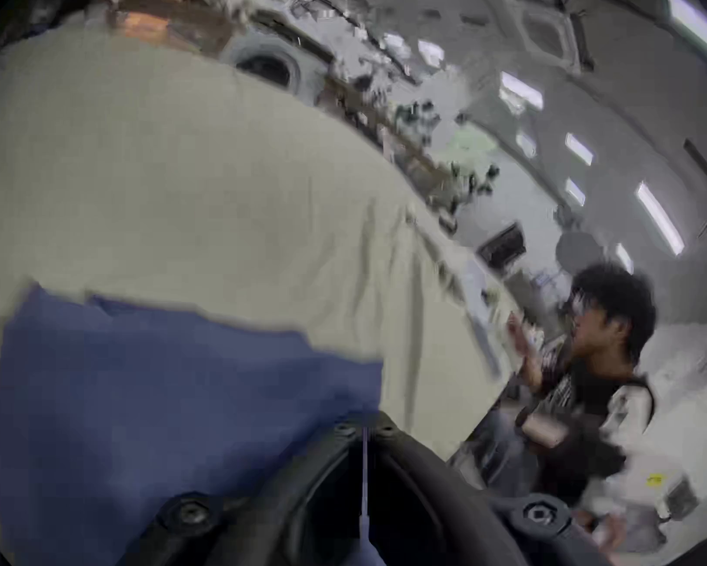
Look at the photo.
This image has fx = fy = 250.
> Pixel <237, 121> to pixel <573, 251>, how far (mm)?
It comes to 3952 millimetres.
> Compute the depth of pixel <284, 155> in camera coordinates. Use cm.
Estimated at 36.1 centimetres.
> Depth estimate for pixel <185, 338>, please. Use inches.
About 4.8 inches from the camera.
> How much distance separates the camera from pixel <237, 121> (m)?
Roughly 0.329 metres from the viewpoint.
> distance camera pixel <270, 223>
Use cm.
Pixel <270, 223> sits about 24.4 centimetres away.
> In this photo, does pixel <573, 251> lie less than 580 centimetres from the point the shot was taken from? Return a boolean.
true
